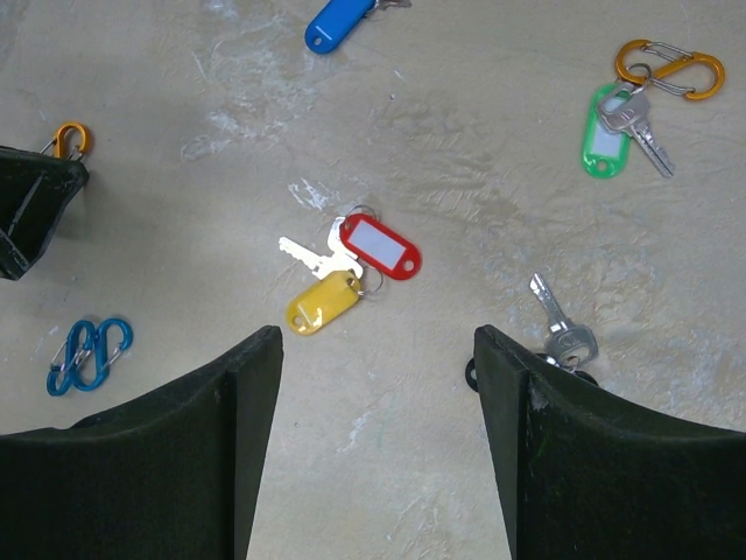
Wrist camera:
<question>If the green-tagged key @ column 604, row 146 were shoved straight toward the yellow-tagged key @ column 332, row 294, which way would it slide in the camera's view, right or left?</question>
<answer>left</answer>
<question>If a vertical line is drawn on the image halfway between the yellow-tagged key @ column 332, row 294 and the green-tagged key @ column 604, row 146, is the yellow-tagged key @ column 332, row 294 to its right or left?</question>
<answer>left</answer>
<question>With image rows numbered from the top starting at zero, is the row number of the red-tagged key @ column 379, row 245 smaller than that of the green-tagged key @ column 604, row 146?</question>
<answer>no</answer>
